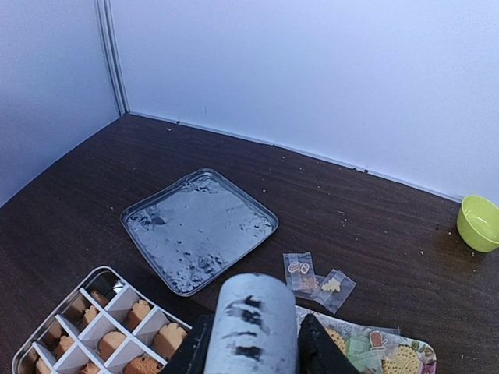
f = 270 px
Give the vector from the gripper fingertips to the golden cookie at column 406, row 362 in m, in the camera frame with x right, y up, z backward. (0.168, -0.142, -0.120)
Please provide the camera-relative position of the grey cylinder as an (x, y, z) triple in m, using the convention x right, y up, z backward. (0.000, -0.038, -0.060)
